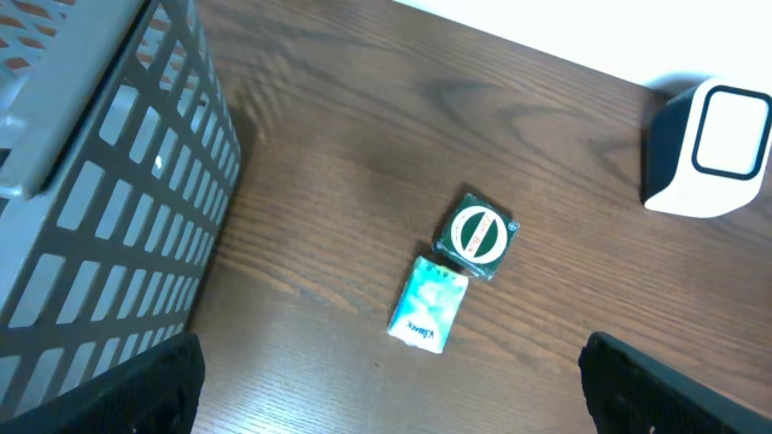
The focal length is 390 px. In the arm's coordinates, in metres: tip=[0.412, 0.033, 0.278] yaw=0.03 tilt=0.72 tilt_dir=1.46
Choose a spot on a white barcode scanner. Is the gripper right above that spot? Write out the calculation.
White barcode scanner: pixel (708, 132)
Going straight down, the gripper lands at: (348, 329)
Offset right in the image ≈ 0.334 m
Offset up in the image ≈ 0.185 m
Image right, in the arm's axes = (cos(yaw), sin(yaw)) = (cos(0.03), sin(0.03)) = (1.000, 0.030)
Image up, in the arm's axes = (-sin(yaw), cos(yaw)) = (-0.030, 1.000)
Move = offset right * image right + offset up * image up = 0.334 * (1.000, 0.030) + 0.185 * (-0.030, 1.000) = (0.328, 0.195) m
New position = tip + move = (0.412, 0.033) + (0.328, 0.195) = (0.740, 0.228) m
Distance to move = sqrt(0.328^2 + 0.195^2) = 0.382 m
Lined up (within 0.02 m)? 0.382 >= 0.02, so no
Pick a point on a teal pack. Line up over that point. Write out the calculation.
Teal pack: pixel (436, 287)
Going straight down, the gripper lands at: (348, 329)
Offset right in the image ≈ 0.076 m
Offset up in the image ≈ 0.039 m
Image right, in the arm's axes = (cos(yaw), sin(yaw)) = (cos(0.03), sin(0.03)) = (1.000, 0.030)
Image up, in the arm's axes = (-sin(yaw), cos(yaw)) = (-0.030, 1.000)
Move = offset right * image right + offset up * image up = 0.076 * (1.000, 0.030) + 0.039 * (-0.030, 1.000) = (0.075, 0.041) m
New position = tip + move = (0.412, 0.033) + (0.075, 0.041) = (0.487, 0.074) m
Distance to move = sqrt(0.075^2 + 0.041^2) = 0.085 m
Lined up already (within 0.02 m)? 0.085 >= 0.02, so no
